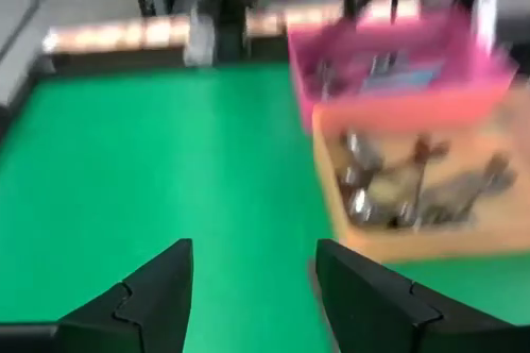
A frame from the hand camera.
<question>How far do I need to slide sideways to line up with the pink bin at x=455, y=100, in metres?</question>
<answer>Right: 0.266 m</answer>
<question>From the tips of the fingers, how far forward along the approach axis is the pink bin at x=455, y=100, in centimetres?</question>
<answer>32.6 cm</answer>
